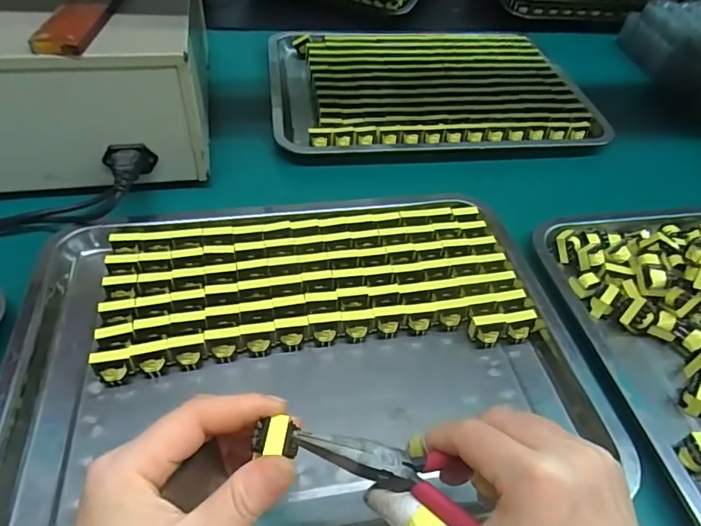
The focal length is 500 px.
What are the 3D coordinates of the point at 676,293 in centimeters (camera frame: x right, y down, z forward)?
(25.7, 2.4, 39.1)

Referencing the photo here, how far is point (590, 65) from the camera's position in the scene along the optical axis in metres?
0.774

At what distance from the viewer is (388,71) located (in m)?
0.632

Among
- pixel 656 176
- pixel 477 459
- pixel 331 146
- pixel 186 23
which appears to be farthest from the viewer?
pixel 656 176

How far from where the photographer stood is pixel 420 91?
1.965 ft

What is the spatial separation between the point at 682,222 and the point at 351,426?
40.3cm

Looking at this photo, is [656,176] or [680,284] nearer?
[680,284]

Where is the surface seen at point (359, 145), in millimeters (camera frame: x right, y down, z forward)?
(10, -129, 542)

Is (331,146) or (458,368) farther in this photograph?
(331,146)

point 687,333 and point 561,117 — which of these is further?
point 561,117

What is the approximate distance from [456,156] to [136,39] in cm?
34.7

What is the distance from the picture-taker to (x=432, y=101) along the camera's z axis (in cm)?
59.0

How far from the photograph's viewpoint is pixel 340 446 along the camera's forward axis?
0.708 feet

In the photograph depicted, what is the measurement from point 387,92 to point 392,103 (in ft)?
0.068

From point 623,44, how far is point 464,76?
323 mm

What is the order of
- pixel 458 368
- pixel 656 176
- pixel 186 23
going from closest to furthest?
pixel 458 368
pixel 186 23
pixel 656 176

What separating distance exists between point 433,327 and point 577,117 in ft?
1.149

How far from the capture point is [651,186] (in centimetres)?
69.6

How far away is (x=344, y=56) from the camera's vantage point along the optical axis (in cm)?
65.7

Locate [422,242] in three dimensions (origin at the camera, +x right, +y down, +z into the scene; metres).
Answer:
(0.063, -0.018, 0.431)

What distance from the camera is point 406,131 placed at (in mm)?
546

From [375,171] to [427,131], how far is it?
0.086 m

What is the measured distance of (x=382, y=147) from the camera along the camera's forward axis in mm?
546
